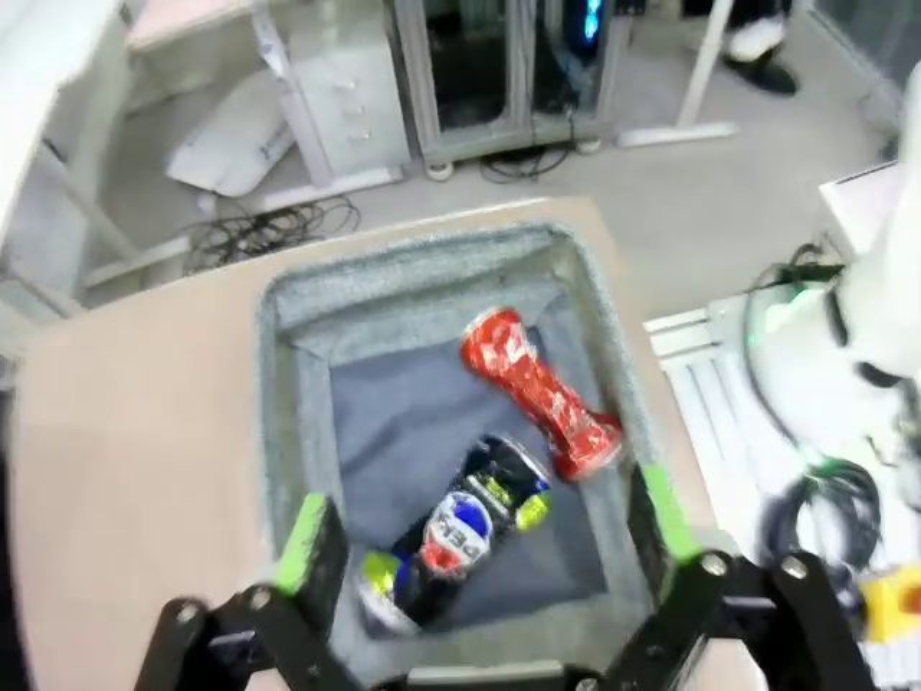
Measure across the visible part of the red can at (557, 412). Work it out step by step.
True size: about 12.6 cm
Endpoints: (476, 319), (603, 464)
Size in the image = sqrt((603 - 476)^2 + (464 - 319)^2) = 193 px
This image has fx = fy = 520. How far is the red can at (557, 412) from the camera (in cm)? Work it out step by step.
Distance from the camera = focal length * true size / size in the image = 520 * 12.6 / 193 = 33.9 cm
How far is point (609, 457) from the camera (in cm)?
31.5
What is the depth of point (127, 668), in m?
0.29
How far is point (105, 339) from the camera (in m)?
0.41
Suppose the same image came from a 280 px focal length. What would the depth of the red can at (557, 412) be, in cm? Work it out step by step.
Distance from the camera = focal length * true size / size in the image = 280 * 12.6 / 193 = 18.3 cm
